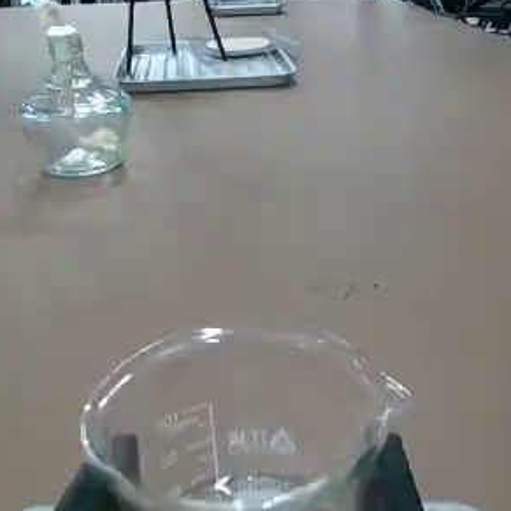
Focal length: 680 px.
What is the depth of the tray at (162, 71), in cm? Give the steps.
True size: about 20.4 cm
Opposite edges: (114, 69), (291, 61)
Size in pixels = sqrt((291 - 114)^2 + (69 - 61)^2) = 177 px
Depth = focal length * true size / size in pixels = 680 * 20.4 / 177 = 78.4 cm
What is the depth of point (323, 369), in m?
0.24
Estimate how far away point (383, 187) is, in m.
0.44
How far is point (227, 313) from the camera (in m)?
0.30
